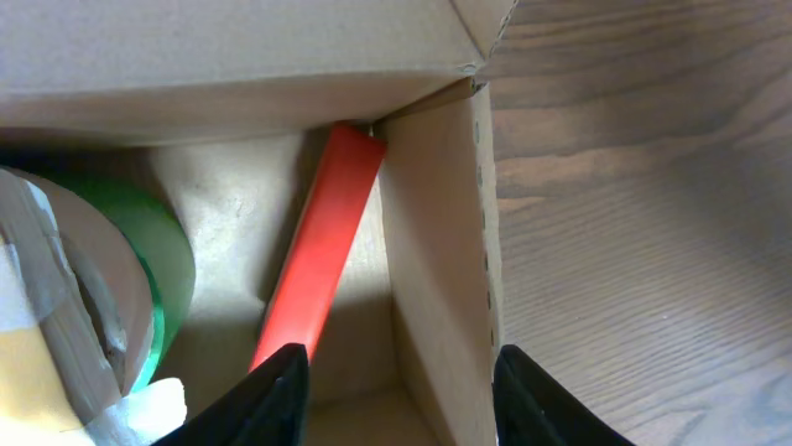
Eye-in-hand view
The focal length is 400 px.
Query: If I wanted my jaws lined up with the box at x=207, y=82, how far would I slide sideways? (in cm)
Result: About 3.6 centimetres left.
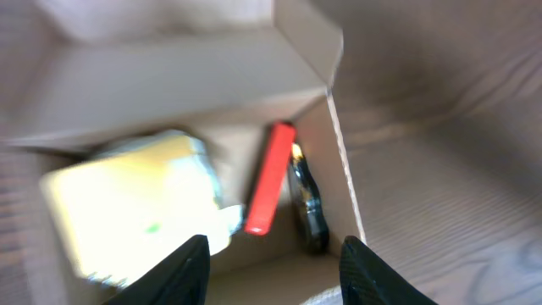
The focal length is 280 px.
Query: If I wanted my jaws lined up with the box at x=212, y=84, how far would I slide sideways? (in cm)
Result: About 4.3 centimetres left.
